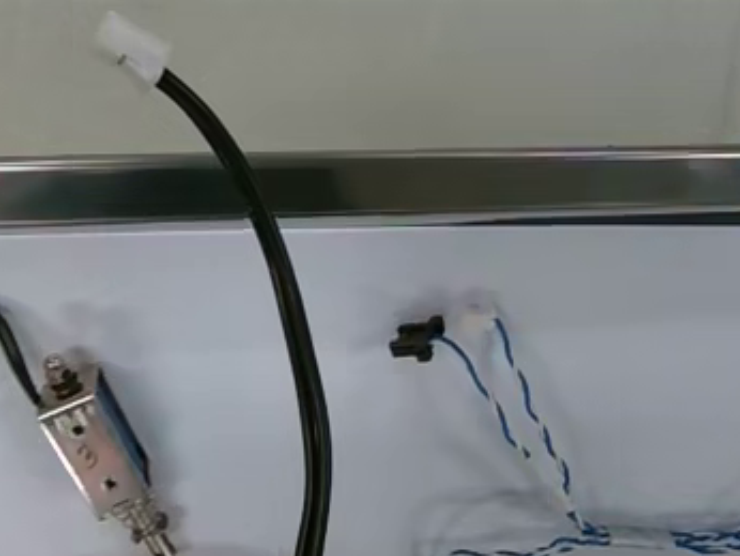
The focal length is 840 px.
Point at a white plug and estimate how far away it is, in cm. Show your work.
Pixel: (150, 56)
Edge pixels: (102, 23), (166, 69)
Span in the image = √((166 - 102)² + (69 - 23)²) = 79 px
Actual span ≈ 1.5 cm
Distance from the camera = focal length × actual span / span in the image = 840 × 1.5 / 79 = 15.9 cm
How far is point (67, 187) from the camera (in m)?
0.145
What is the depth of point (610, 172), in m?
0.158
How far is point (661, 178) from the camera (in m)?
0.160
